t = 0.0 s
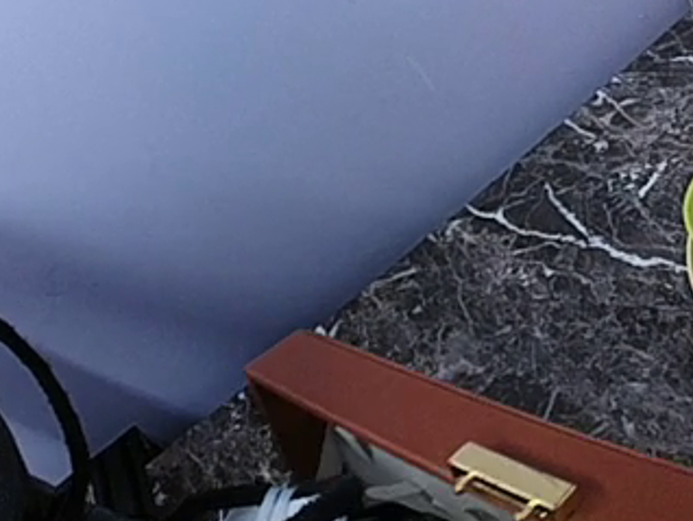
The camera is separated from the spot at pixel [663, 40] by 63 centimeters.
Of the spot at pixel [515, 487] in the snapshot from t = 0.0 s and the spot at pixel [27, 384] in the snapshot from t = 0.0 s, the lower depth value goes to the spot at pixel [515, 487] in the snapshot from t = 0.0 s.
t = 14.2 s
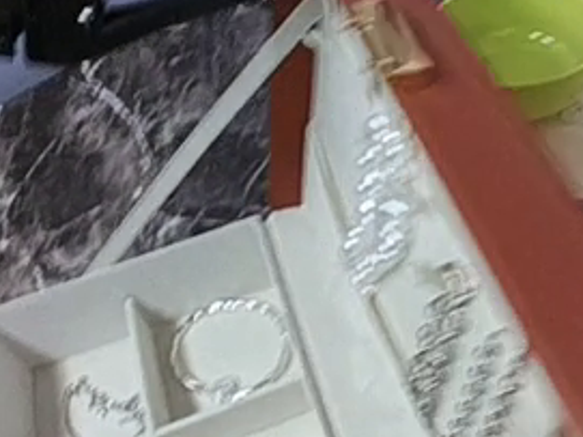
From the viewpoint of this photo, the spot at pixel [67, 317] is 39 centimeters away.
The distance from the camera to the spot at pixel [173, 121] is 53 centimeters.
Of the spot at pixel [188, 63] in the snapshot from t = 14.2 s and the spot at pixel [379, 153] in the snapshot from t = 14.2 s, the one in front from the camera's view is the spot at pixel [379, 153] in the snapshot from t = 14.2 s.
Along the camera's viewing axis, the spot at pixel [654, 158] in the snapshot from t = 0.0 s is 54 centimeters out.
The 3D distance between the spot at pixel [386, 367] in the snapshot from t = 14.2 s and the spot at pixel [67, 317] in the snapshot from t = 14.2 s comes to 20 centimeters.
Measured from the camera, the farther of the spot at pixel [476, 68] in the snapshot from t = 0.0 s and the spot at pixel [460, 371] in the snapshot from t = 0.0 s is the spot at pixel [476, 68] in the snapshot from t = 0.0 s.
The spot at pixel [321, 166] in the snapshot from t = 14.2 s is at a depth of 32 centimeters.
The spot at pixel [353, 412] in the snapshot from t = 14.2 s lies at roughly 29 centimeters from the camera.
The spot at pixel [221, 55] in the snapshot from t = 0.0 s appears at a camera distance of 55 centimeters.
